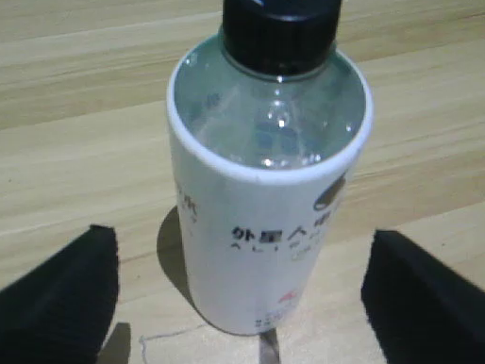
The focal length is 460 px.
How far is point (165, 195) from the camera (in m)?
0.30
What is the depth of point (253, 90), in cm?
12.6
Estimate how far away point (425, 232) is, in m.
0.29
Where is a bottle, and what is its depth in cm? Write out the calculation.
Position in the image: (270, 107)
Endpoints: (167, 102), (347, 177)
Size in pixels = sqrt((347 - 167)^2 + (177 - 102)^2) = 195 px
Real size ≈ 5.9 cm
Distance from the camera = focal length * real size / size in pixels = 460 * 5.9 / 195 = 13.9 cm
